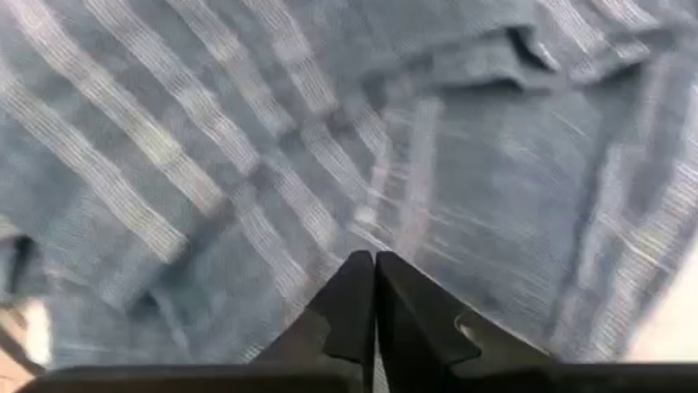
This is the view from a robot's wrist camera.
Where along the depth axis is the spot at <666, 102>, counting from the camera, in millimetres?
127

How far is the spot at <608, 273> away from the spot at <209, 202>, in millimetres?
106

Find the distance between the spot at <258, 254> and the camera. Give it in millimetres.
127

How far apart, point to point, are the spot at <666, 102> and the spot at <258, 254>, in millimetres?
120

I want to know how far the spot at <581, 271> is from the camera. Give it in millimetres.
119

